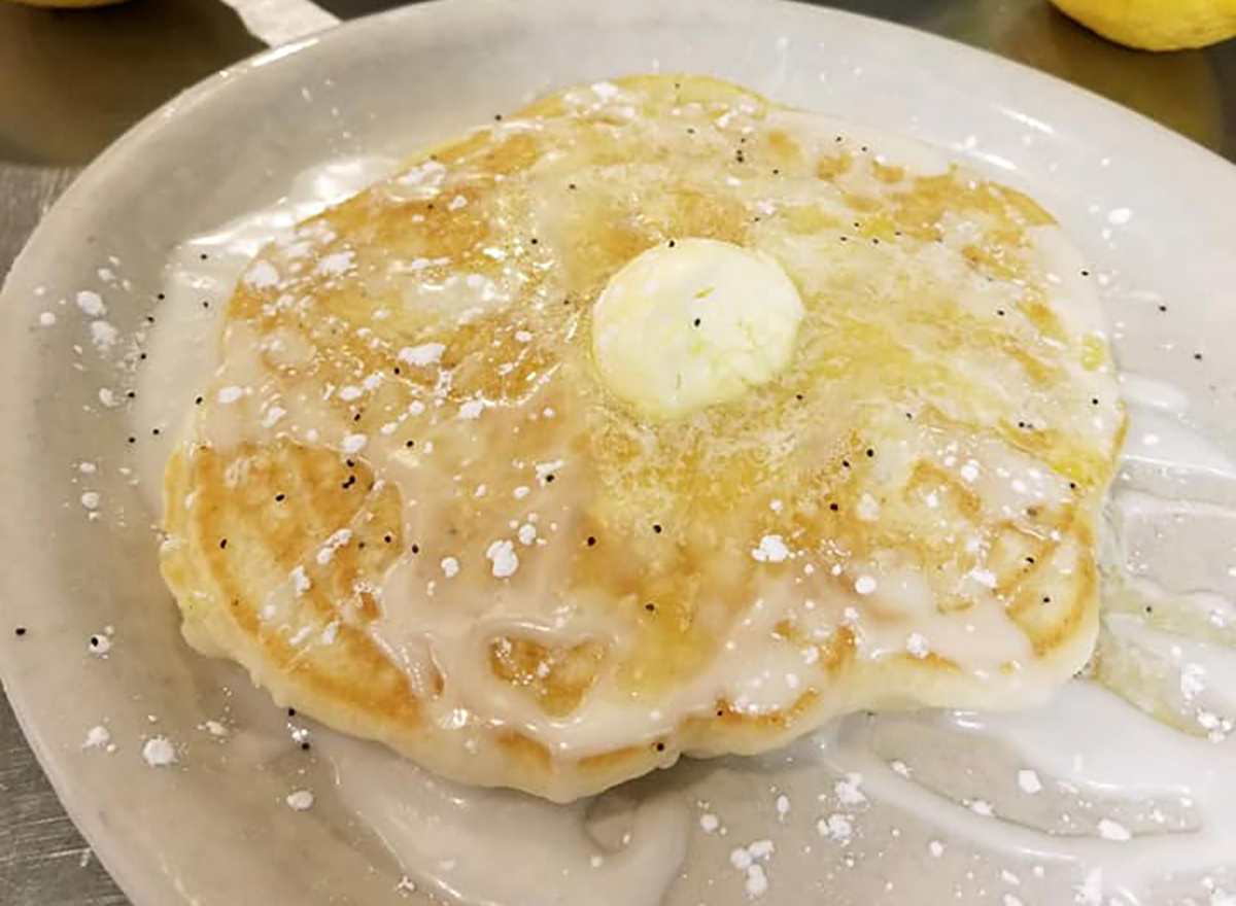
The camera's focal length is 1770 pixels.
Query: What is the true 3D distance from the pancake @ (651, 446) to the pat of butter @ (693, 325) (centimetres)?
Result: approx. 2.2 cm
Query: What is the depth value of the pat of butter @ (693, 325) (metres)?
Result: approx. 0.306 m
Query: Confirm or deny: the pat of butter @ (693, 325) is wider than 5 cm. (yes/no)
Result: no
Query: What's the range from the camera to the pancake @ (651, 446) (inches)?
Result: approx. 12.0 in
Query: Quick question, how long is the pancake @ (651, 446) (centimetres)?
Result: approx. 16.4 cm
